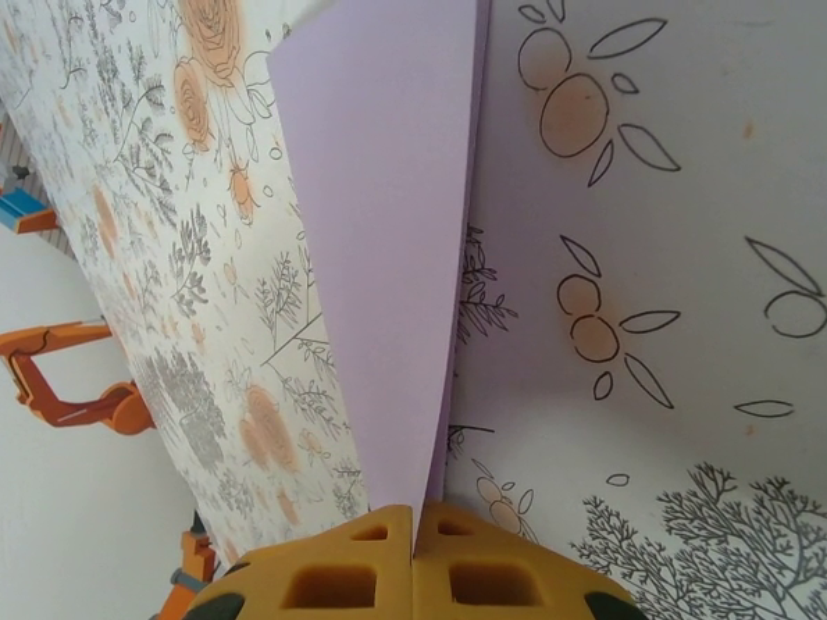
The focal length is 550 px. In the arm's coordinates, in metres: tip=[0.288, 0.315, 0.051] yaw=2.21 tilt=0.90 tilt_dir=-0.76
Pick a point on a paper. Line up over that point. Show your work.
Paper: pixel (375, 82)
Where the gripper would land: (553, 434)
Offset right in the picture ≈ -0.055 m
Offset up in the picture ≈ 0.061 m
Picture right, in the arm's axes = (cos(yaw), sin(yaw)) = (cos(2.21), sin(2.21)) = (-0.597, 0.803)
Picture up, in the arm's axes = (-sin(yaw), cos(yaw)) = (-0.803, -0.597)
Move = offset right · picture right + offset up · picture up = -0.055 · (-0.597, 0.803) + 0.061 · (-0.803, -0.597) = (-0.016, -0.081) m
Goal = tip + move = (0.288, 0.315) + (-0.016, -0.081) = (0.272, 0.234) m
Distance to move = √((-0.016)² + (-0.081)²) = 0.083 m
Lined up to begin with (within 0.02 m)? 0.083 ≥ 0.02, so no
